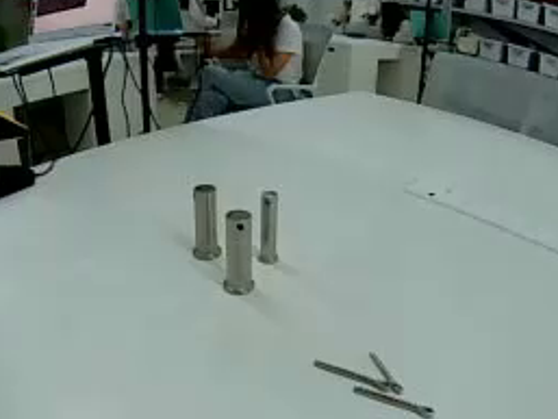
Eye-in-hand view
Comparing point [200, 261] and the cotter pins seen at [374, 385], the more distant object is point [200, 261].
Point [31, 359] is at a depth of 308 millimetres.
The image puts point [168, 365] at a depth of 317 millimetres.
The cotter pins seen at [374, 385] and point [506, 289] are 234 millimetres apart.
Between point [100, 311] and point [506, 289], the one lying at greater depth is point [506, 289].
